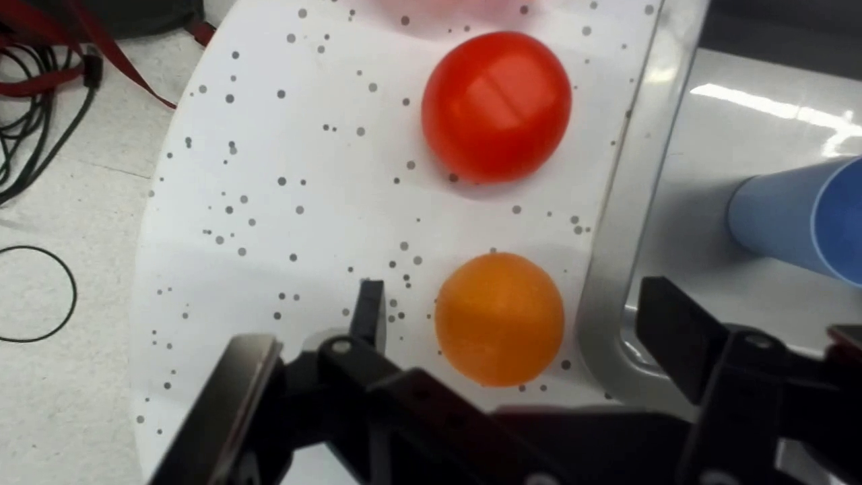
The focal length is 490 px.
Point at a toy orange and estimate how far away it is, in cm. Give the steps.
Position in the image: (498, 315)
Edge pixels: (499, 253), (499, 386)
Size in the image = 386 - 253 = 133 px
Actual size ~ 4.0 cm
Depth = focal length * actual size / size in the image = 490 * 4.0 / 133 = 14.7 cm
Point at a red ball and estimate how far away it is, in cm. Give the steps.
Position in the image: (498, 89)
Edge pixels: (421, 107), (571, 107)
Size in the image = 571 - 421 = 150 px
Actual size ~ 4.6 cm
Depth = focal length * actual size / size in the image = 490 * 4.6 / 150 = 15.0 cm
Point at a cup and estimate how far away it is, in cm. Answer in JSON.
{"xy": [794, 209], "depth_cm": 17.8}
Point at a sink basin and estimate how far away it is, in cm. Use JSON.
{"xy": [768, 118], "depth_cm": 22.7}
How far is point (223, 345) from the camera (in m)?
0.196
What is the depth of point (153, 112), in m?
0.775
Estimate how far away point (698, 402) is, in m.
0.132
